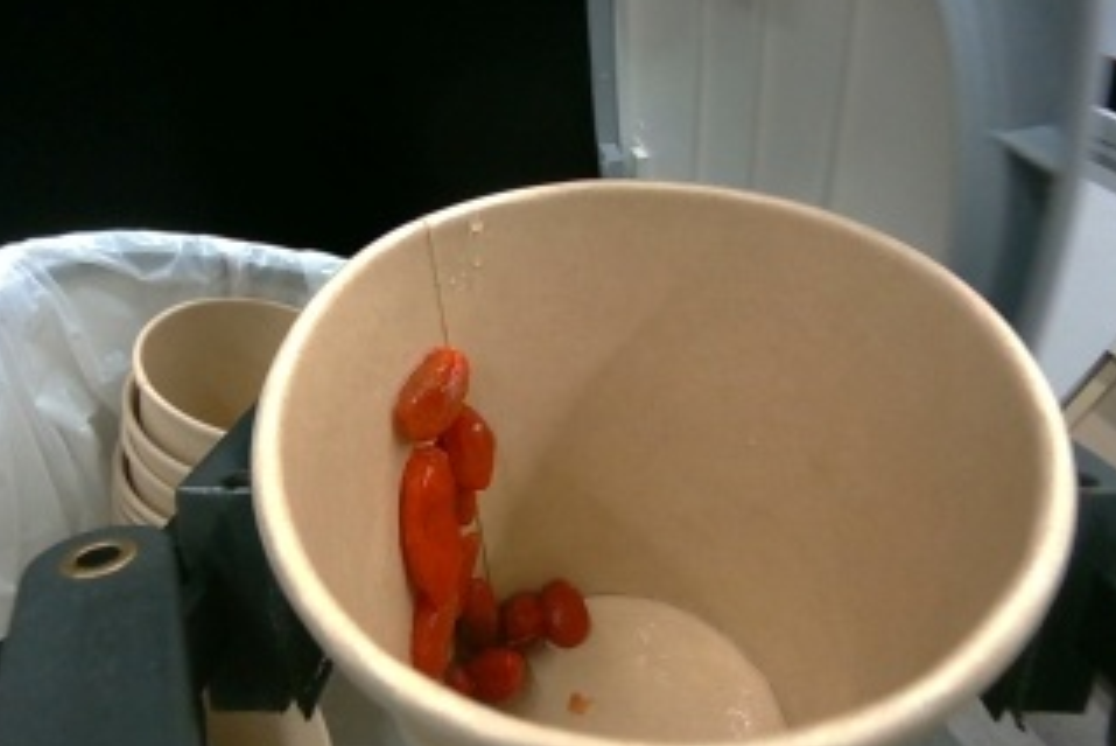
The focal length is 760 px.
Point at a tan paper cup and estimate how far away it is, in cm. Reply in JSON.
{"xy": [662, 467], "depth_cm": 13.2}
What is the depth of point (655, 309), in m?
0.114
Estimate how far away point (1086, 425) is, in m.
1.245
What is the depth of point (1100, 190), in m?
1.204
